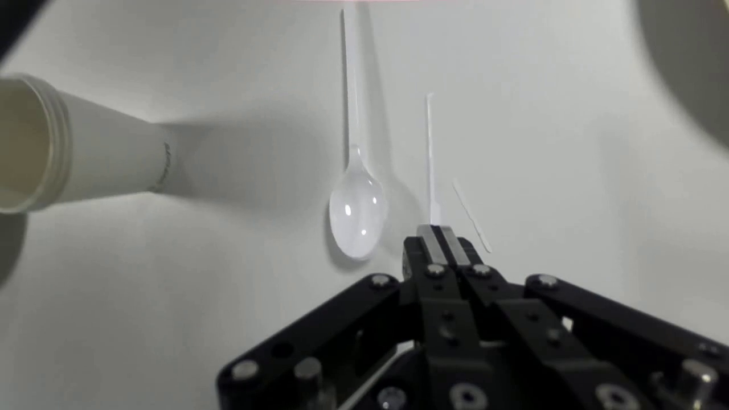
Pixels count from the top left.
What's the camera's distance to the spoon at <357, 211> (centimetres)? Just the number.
24.2
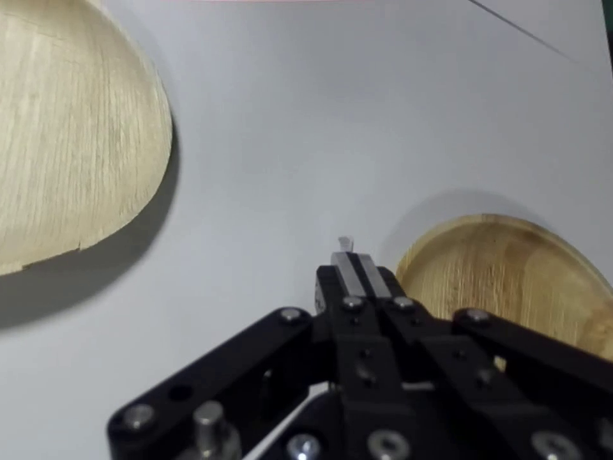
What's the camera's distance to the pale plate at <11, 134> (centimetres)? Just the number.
27.1
